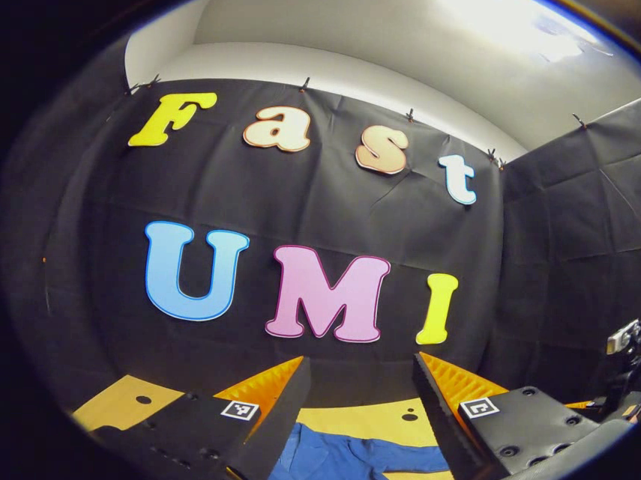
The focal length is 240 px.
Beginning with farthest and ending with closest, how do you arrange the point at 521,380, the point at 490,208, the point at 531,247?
the point at 490,208, the point at 531,247, the point at 521,380

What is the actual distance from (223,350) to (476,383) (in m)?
0.742

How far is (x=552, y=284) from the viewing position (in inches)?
23.86

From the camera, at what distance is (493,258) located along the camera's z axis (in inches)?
35.29

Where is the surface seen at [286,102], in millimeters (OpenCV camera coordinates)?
(-168, -655, 850)

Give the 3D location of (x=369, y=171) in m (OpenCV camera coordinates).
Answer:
(0.174, -0.291, 0.849)

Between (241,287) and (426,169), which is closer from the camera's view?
(241,287)

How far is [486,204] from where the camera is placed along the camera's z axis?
3.165 ft

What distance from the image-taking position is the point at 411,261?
807mm

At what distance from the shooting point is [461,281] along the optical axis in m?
0.839

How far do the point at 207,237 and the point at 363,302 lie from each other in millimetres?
548

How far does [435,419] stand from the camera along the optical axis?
66 millimetres

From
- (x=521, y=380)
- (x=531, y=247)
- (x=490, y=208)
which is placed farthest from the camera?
(x=490, y=208)

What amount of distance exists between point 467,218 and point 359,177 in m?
0.530

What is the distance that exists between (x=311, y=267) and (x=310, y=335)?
240 mm

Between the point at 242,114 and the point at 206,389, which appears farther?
the point at 242,114

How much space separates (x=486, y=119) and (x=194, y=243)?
2.674 metres

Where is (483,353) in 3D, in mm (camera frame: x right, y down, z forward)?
(723, 586, 787)

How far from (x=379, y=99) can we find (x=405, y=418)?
5.627ft

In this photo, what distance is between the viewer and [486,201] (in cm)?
97.0

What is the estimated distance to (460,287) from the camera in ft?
2.728

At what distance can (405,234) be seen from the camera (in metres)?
0.824

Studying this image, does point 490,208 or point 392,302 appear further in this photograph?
point 490,208
